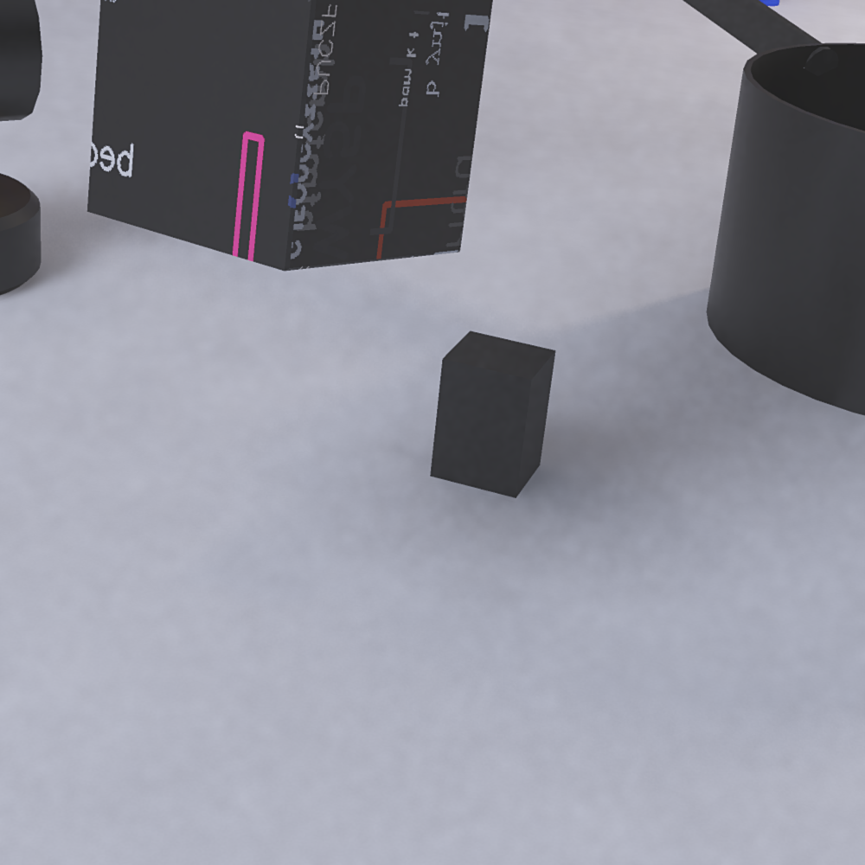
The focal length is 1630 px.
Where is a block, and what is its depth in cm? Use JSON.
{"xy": [491, 413], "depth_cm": 57.4}
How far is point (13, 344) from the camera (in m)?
0.662
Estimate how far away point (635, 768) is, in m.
0.449
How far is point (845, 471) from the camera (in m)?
0.628
